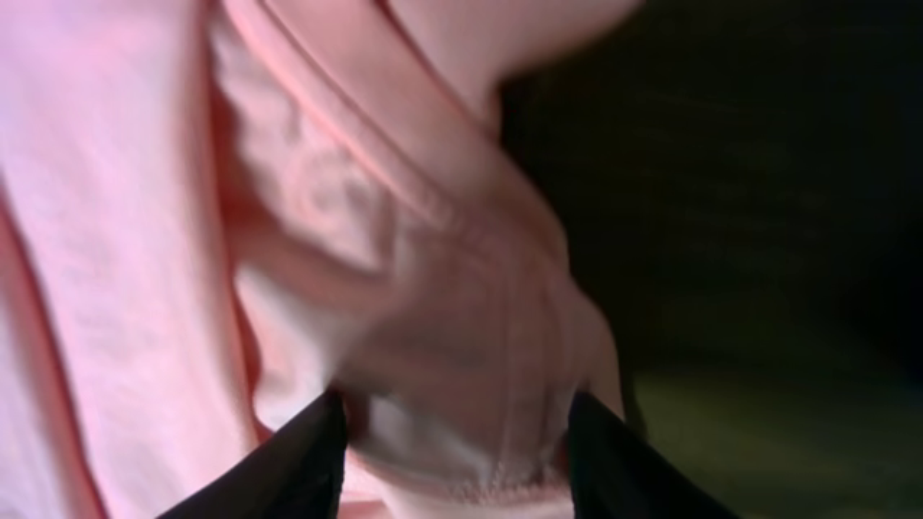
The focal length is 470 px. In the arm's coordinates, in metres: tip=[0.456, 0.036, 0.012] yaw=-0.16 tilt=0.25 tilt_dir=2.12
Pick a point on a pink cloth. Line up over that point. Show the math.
Pink cloth: pixel (283, 237)
Where the gripper would land: (459, 416)
Error right in the picture ≈ -0.043 m
Error up in the picture ≈ 0.035 m
Picture right, in the arm's axes = (cos(yaw), sin(yaw)) = (cos(-0.16), sin(-0.16)) = (0.987, -0.159)
Picture up, in the arm's axes = (-sin(yaw), cos(yaw)) = (0.159, 0.987)
Move = error right · picture right + error up · picture up = -0.043 · (0.987, -0.159) + 0.035 · (0.159, 0.987) = (-0.037, 0.041) m
Goal = tip + move = (0.456, 0.036) + (-0.037, 0.041) = (0.419, 0.077) m
Length of the move = √((-0.037)² + 0.041²) = 0.055 m
Lined up before the move (within 0.02 m)? 0.055 ≥ 0.02, so no
